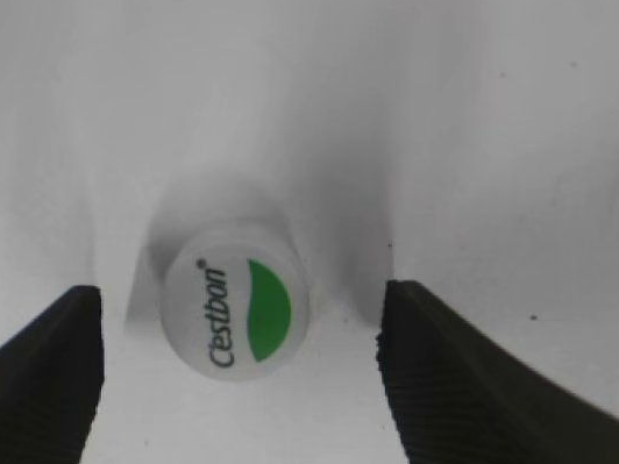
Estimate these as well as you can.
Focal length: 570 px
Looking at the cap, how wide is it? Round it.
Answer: ~3 cm
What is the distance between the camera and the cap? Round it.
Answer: ~11 cm
